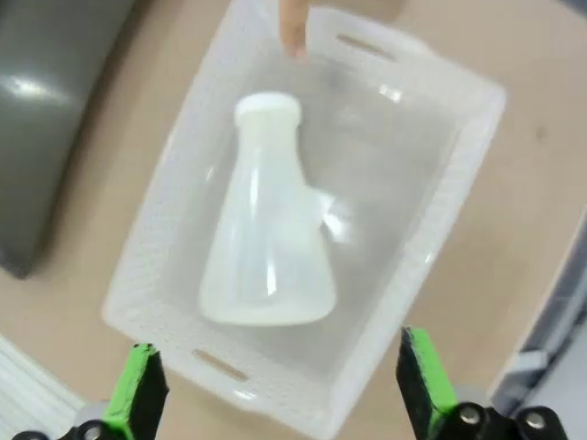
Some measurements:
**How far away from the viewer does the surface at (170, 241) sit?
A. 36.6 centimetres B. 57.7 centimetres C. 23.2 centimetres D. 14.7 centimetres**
A. 36.6 centimetres

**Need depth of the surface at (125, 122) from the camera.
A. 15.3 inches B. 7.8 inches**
A. 15.3 inches

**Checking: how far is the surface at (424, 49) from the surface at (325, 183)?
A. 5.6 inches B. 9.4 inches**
A. 5.6 inches

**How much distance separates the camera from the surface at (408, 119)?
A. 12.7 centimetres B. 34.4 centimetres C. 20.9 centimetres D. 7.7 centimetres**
B. 34.4 centimetres

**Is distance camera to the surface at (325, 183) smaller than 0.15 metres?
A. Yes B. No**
B. No

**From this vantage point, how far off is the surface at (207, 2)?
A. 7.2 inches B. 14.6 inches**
B. 14.6 inches

